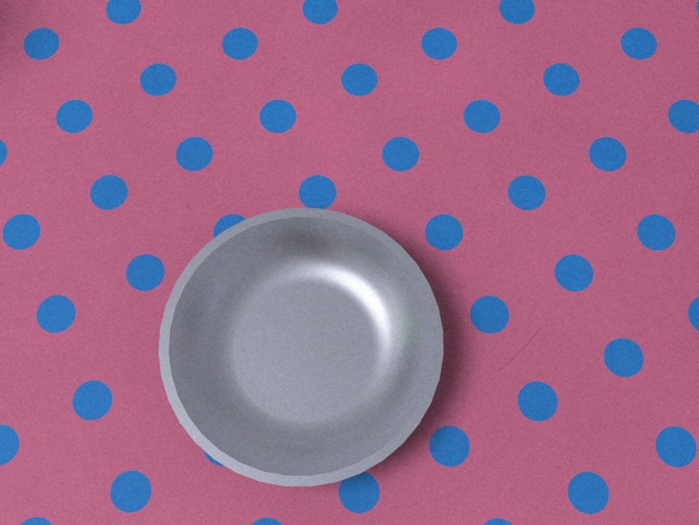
Operator: what depth is the bowl at pixel [301, 347] at
Answer in m.
Robot: About 0.311 meters
Operator: how far away is point [697, 270] from the camera in this shot
Answer in m.
Robot: About 0.322 meters
Operator: Camera distance of point [91, 426]? Answer in m.
Robot: About 0.309 meters
